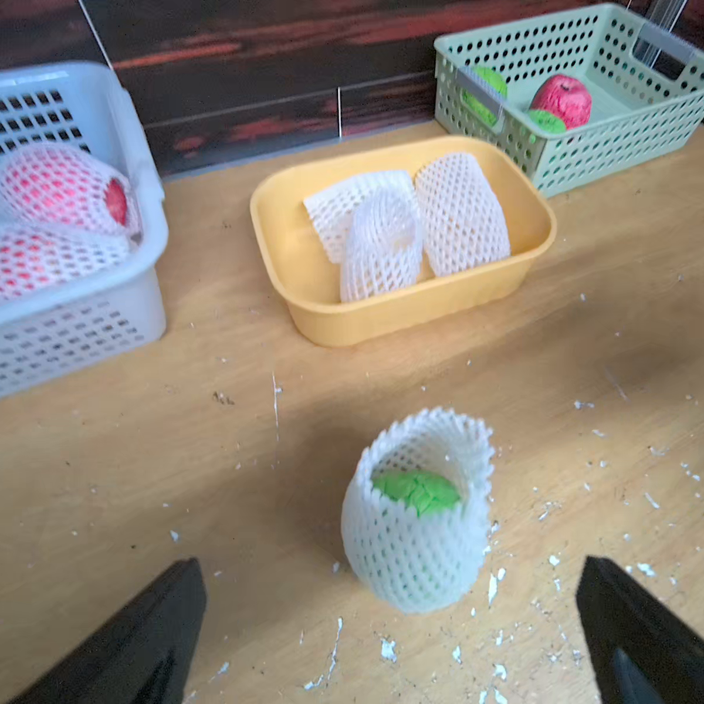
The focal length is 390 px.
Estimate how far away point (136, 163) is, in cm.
27.6
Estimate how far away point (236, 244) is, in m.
0.390
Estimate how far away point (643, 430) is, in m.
0.310
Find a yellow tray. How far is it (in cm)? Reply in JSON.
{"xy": [336, 324], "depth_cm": 29.8}
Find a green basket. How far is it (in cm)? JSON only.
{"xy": [649, 111], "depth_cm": 41.1}
